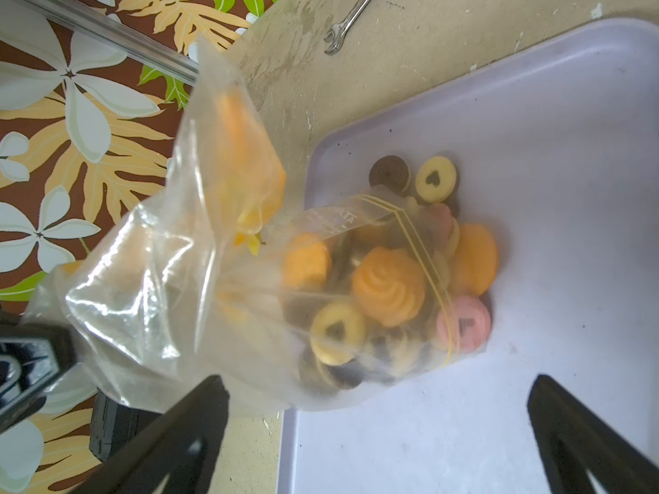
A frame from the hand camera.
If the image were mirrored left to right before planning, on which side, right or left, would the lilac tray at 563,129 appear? left
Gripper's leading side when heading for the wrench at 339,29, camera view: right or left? left
